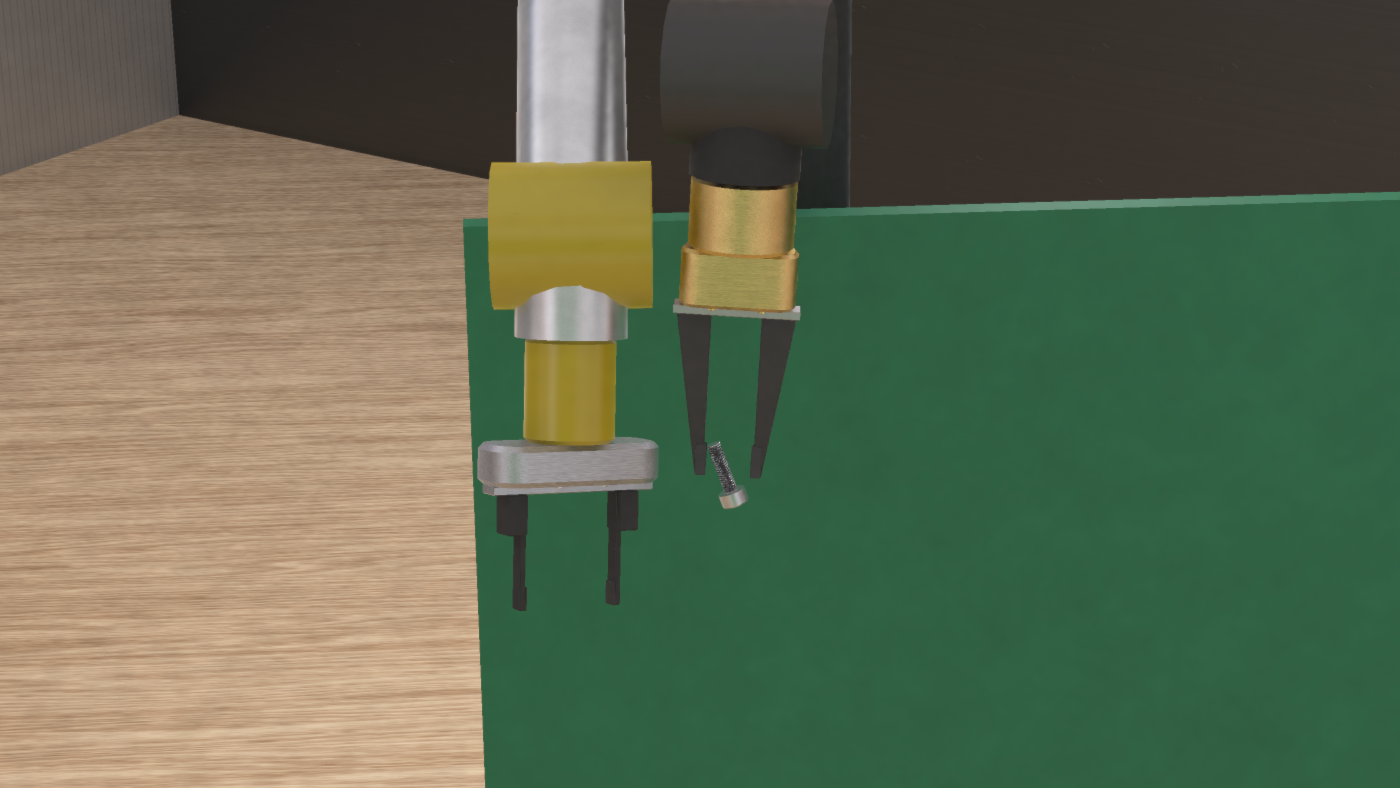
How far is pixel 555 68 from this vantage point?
2.104m

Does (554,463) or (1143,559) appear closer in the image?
(554,463)

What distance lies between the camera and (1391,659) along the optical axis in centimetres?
249.1

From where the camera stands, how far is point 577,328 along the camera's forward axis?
2.024 m

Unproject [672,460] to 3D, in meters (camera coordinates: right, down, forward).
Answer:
(-0.022, 0.053, 2.382)

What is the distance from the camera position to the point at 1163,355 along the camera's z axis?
7.799 ft

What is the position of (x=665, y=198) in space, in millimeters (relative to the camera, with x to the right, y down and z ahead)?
(-75, -426, 6529)

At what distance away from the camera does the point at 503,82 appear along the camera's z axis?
21.945ft

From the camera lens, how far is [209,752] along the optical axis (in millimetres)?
4288

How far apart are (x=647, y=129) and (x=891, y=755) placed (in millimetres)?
4108

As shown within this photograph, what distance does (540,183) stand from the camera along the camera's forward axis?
6.630ft

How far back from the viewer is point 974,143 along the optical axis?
6.034 meters

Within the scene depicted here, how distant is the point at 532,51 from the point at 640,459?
1.001ft

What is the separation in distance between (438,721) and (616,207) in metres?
2.457

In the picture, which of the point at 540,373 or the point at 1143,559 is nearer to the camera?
the point at 540,373

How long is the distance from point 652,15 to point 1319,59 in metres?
1.518

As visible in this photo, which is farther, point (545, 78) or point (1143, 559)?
point (1143, 559)

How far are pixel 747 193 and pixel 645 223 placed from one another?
74 millimetres

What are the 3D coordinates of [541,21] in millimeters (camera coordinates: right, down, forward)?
(-113, -266, 2139)

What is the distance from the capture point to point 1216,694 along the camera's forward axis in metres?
2.492

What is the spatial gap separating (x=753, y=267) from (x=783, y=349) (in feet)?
0.213
